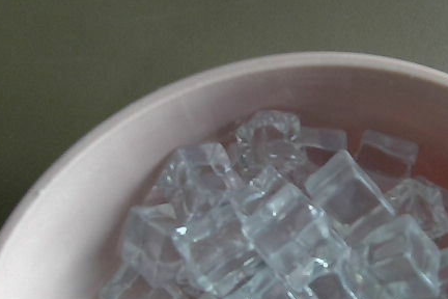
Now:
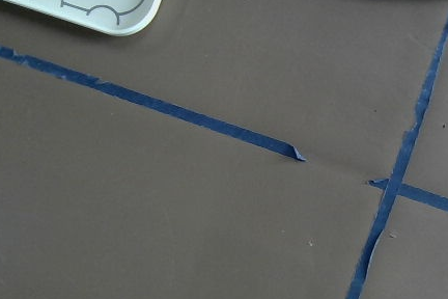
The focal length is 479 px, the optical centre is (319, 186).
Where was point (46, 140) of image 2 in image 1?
out of view
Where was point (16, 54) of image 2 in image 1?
out of view
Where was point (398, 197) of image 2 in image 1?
out of view
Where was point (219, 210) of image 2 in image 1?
out of view
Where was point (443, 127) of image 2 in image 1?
out of view
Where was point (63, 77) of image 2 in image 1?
out of view
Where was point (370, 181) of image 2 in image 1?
out of view
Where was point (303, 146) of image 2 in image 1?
out of view
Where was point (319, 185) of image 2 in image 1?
out of view
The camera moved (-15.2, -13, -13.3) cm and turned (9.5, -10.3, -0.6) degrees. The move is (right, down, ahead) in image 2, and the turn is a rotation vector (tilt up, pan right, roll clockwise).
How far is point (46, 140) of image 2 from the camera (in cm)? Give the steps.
In image 1: out of view, so can't triangulate
Estimated depth ≈ 40.8 cm
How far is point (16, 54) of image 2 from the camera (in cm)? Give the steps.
In image 1: out of view, so can't triangulate
Estimated depth ≈ 41.6 cm
